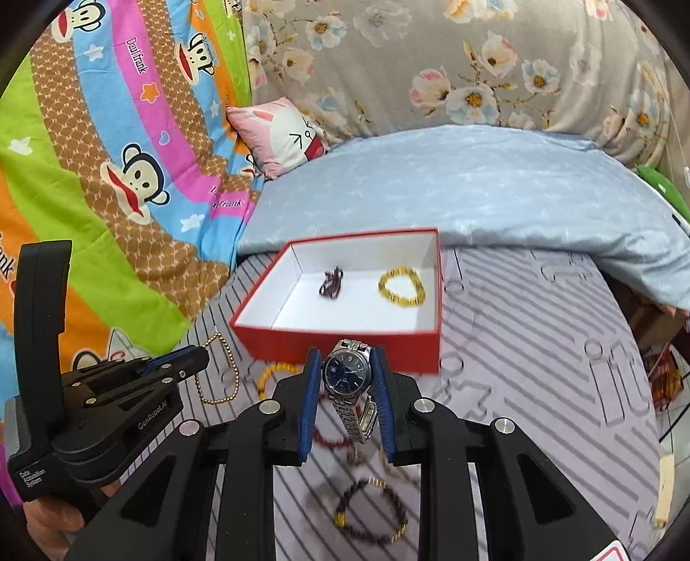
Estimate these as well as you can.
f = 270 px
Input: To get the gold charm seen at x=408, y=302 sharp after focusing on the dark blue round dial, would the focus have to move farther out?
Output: Yes.
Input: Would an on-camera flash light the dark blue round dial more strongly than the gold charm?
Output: Yes.
